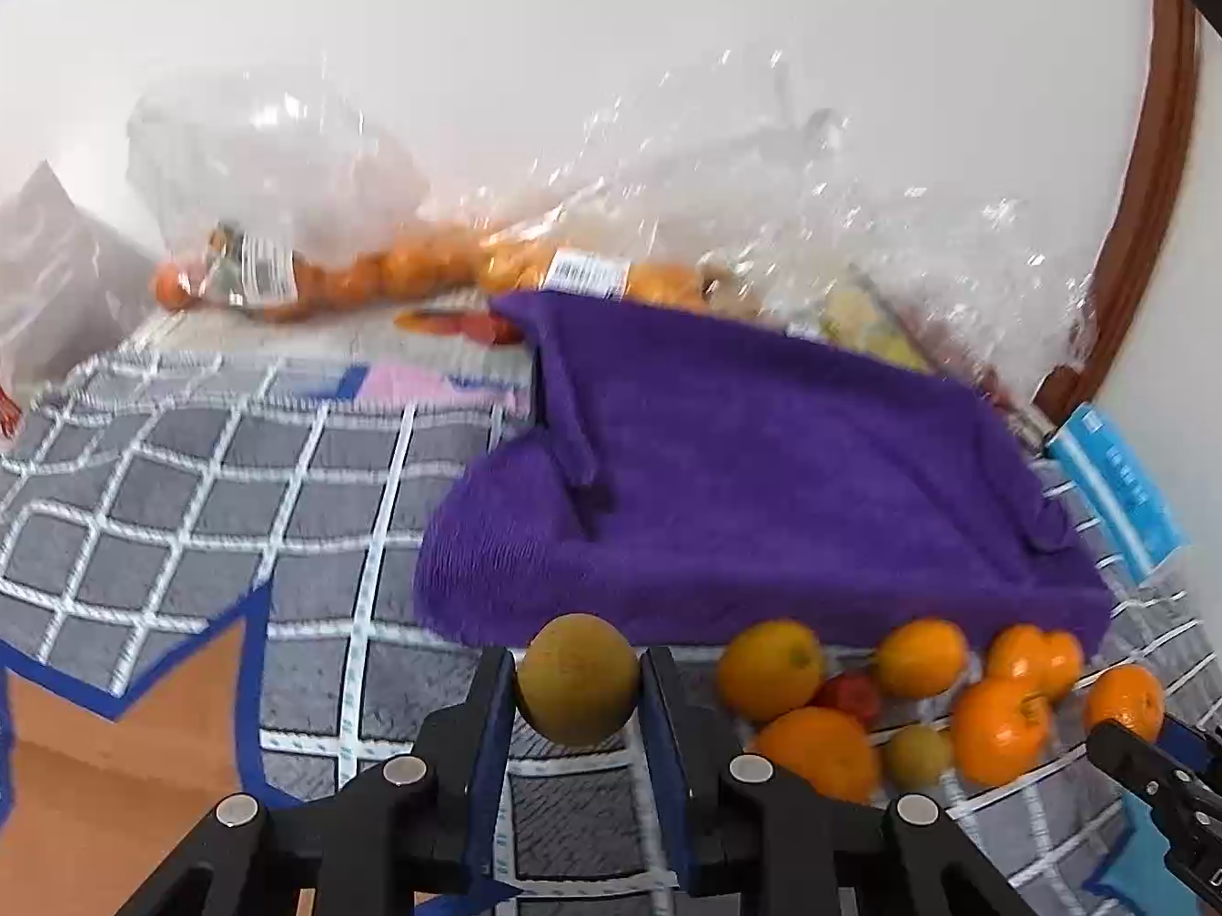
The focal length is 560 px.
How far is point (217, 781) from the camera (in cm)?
12.1
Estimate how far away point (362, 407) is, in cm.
25.0
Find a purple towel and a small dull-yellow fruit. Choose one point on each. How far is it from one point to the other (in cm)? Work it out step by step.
Purple towel: at (708, 478), depth: about 25.2 cm
Small dull-yellow fruit: at (576, 688), depth: about 11.0 cm
Offset in the image plane: about 8.1 cm
Depth offset = 25.2 - 11.0 = 14.2 cm
Straight-line distance = sqrt(offset in the image plane^2 + depth offset^2) = sqrt(8.1^2 + 14.2^2) = 16.3 cm
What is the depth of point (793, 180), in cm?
34.6
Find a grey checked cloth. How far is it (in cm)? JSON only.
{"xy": [156, 487], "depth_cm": 18.7}
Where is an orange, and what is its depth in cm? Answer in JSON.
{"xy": [823, 746], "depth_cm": 13.6}
